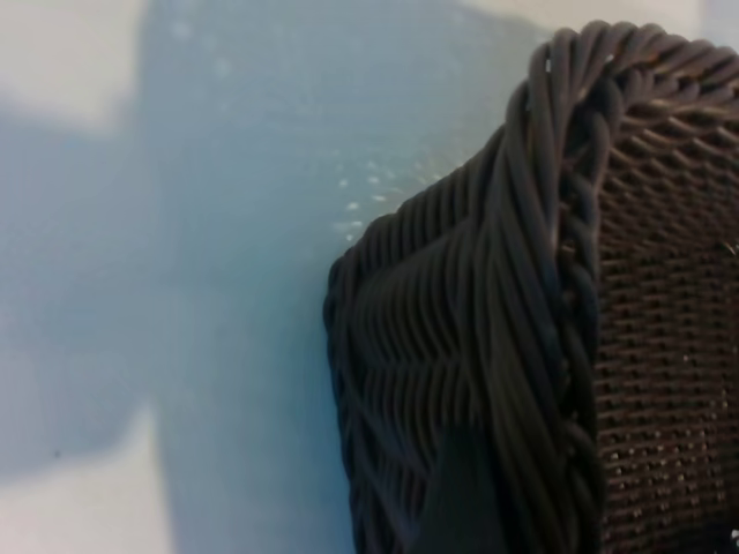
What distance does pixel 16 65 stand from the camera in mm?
168

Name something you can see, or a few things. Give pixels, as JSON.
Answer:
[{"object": "basket", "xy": [544, 231]}]

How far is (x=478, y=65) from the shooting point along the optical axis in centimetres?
24.8
